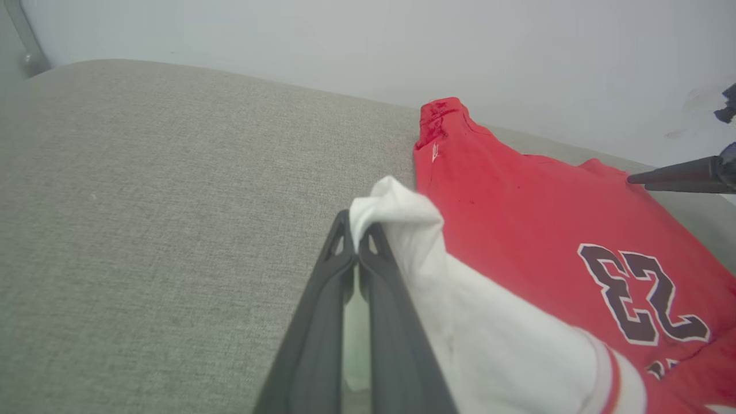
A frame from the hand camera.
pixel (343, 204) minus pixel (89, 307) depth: 8.0 cm
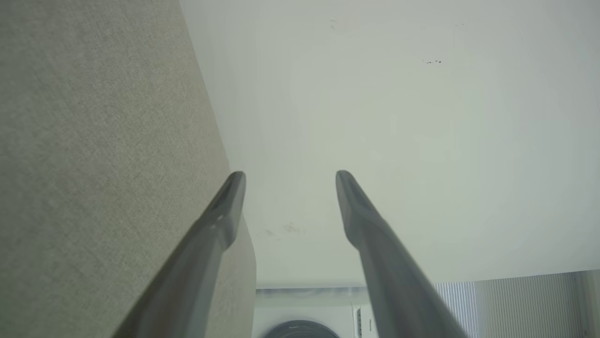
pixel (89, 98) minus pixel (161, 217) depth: -7.1 cm
